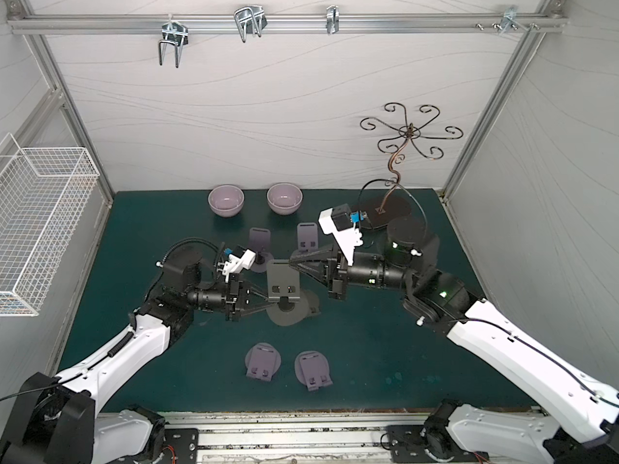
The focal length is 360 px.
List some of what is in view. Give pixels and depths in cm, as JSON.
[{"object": "aluminium base rail", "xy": [232, 443], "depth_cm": 76.4}, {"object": "white wire basket", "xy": [3, 244], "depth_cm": 70.4}, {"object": "brown metal jewelry tree", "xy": [384, 210], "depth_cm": 116.6}, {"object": "horizontal aluminium rail", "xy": [16, 23], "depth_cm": 78.2}]
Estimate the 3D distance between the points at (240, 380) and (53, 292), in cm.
44.9
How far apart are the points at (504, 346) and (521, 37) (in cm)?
81.8
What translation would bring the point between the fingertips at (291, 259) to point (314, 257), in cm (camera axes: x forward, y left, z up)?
-3.3, -3.6, 0.6
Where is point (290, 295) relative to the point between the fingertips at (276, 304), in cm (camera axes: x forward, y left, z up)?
-5.3, -2.4, 3.0
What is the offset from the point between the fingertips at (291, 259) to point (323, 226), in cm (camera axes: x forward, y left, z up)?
-7.4, -4.4, 5.8
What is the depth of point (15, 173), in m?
0.76
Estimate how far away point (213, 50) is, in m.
0.89
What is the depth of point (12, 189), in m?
0.75
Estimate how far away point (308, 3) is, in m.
0.82
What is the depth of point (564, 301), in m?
0.78
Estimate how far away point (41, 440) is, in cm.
42.7
